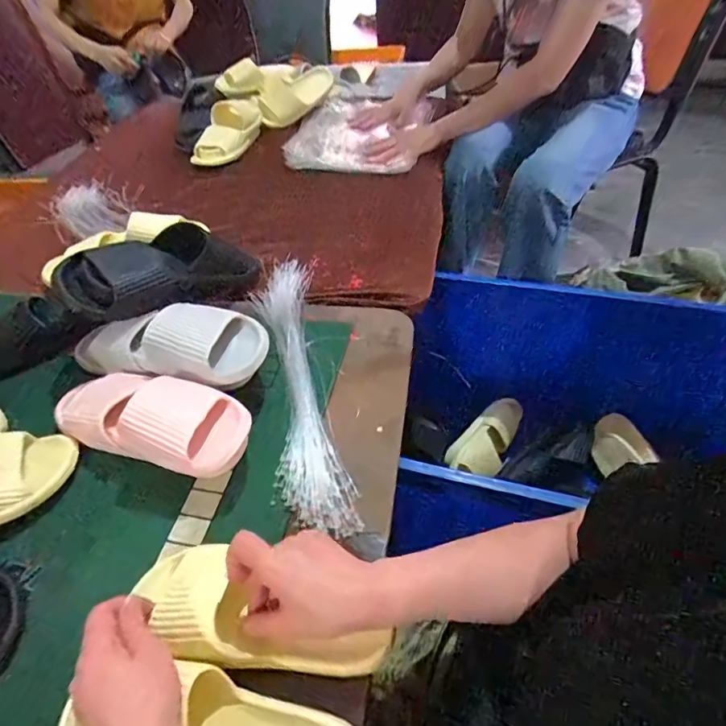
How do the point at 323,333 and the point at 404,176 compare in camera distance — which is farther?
the point at 404,176

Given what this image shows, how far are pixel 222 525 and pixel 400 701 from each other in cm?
25.4

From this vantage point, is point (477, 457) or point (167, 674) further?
point (477, 457)

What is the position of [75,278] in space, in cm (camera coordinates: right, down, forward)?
(-38.2, -11.2, 62.8)

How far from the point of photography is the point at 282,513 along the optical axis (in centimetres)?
50.8

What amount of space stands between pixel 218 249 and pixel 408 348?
32.6 centimetres

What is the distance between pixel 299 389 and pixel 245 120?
86.9 centimetres

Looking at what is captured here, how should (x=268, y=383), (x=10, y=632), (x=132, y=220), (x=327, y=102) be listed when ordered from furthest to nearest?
(x=327, y=102) → (x=132, y=220) → (x=268, y=383) → (x=10, y=632)

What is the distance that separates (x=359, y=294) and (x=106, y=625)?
525 mm

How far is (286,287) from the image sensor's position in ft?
2.454

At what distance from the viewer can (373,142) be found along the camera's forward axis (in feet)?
3.599

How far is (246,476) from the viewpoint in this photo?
0.540 meters

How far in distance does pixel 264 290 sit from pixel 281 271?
0.052 metres

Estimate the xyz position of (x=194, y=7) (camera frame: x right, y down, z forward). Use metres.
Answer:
(-0.579, -1.219, 1.623)

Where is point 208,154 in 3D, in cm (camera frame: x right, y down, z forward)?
(-37.0, -50.1, 113.6)

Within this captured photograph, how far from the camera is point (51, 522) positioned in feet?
1.705

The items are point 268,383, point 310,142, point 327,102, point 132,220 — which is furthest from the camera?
point 327,102

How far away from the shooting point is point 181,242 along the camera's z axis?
27.52 inches

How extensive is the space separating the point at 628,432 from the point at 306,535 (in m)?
0.881

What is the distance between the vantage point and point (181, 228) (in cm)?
69.2

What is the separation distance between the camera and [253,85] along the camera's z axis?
124.9cm

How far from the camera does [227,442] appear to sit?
512 millimetres

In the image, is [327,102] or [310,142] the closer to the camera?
[310,142]
